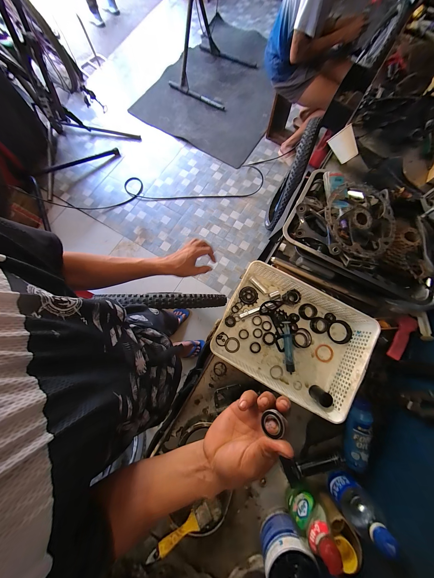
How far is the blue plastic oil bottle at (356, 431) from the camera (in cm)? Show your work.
Opposite edges: (363, 398), (353, 471)
True span across the line of sight ≈ 16.4 cm
Span in the image = √((363 − 353)² + (471 − 398)²) = 74 px
Focal length ≈ 190 px
Distance = focal length × true span / span in the image = 190 × 16.4 / 74 = 42.1 cm
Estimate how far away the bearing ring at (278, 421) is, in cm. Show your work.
Opposite edges: (273, 409), (273, 439)
True span across the line of sight ≈ 3.6 cm
Span in the image = 439 − 409 = 30 px
Distance = focal length × true span / span in the image = 190 × 3.6 / 30 = 22.8 cm
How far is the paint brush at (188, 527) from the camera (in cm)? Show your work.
Opposite edges: (145, 561), (221, 509)
True span across the line of sight ≈ 19.8 cm
Span in the image = √((221 − 145)² + (561 − 509)²) = 92 px
Distance = focal length × true span / span in the image = 190 × 19.8 / 92 = 40.9 cm
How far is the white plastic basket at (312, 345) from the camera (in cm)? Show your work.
Opposite edges: (227, 305), (363, 377)
True span across the line of sight ≈ 38.3 cm
Span in the image = √((363 − 227)² + (377 − 305)²) = 154 px
Distance = focal length × true span / span in the image = 190 × 38.3 / 154 = 47.3 cm
